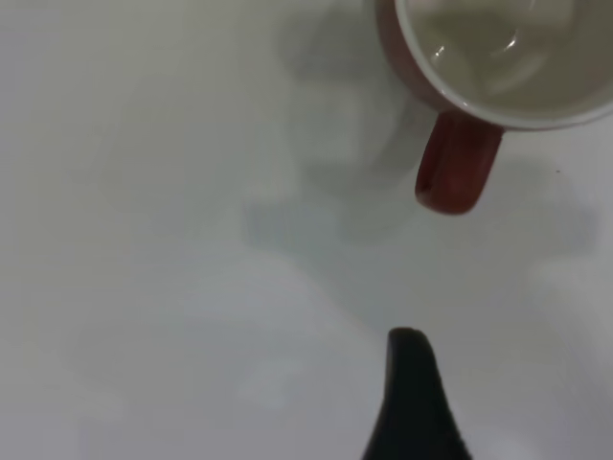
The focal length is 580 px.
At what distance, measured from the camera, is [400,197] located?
0.271 meters

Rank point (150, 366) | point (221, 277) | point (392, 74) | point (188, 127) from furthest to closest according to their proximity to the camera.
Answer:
1. point (150, 366)
2. point (221, 277)
3. point (188, 127)
4. point (392, 74)

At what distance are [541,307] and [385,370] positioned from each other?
0.643 ft

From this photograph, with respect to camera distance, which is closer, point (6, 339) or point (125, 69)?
point (125, 69)

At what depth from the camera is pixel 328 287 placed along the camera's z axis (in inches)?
11.40

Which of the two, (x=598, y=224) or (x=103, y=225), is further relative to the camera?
(x=103, y=225)

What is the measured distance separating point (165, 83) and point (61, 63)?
0.050 metres

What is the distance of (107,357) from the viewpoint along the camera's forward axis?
31.8cm

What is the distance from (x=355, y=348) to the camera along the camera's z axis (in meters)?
0.297

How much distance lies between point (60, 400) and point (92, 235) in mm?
102

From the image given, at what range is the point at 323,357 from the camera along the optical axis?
301 millimetres

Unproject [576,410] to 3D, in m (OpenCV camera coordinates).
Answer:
(0.130, 0.086, 0.292)

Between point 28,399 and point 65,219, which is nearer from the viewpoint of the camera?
point 65,219

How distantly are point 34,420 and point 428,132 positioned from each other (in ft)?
0.883

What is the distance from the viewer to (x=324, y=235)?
0.924 feet

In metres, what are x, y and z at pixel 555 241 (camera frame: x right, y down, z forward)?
(0.110, 0.002, 0.268)

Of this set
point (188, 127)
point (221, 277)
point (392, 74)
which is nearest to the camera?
point (392, 74)

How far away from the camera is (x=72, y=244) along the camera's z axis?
301mm

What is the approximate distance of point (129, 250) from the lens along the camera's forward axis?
0.298 meters

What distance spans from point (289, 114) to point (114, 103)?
0.272ft

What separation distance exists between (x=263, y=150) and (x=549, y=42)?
5.08 inches

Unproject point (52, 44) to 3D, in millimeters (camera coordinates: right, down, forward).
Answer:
(-120, -88, 272)

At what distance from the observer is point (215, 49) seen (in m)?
0.263
